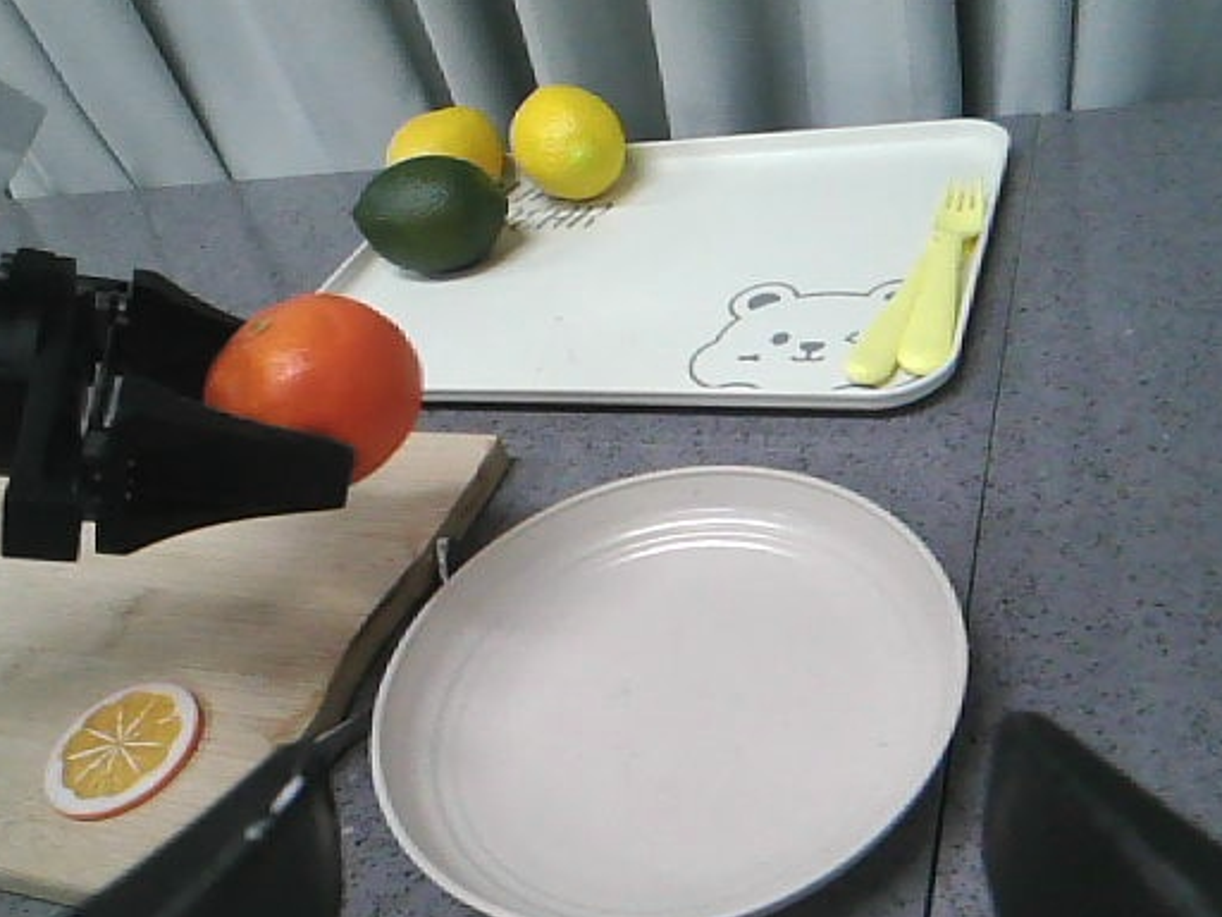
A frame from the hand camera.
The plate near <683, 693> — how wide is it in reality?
Roughly 0.190 meters.
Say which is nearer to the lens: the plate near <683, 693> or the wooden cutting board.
The nearer one is the plate.
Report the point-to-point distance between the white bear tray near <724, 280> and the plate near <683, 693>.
Approximately 0.278 meters.
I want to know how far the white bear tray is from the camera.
Estimated at 0.613 meters.
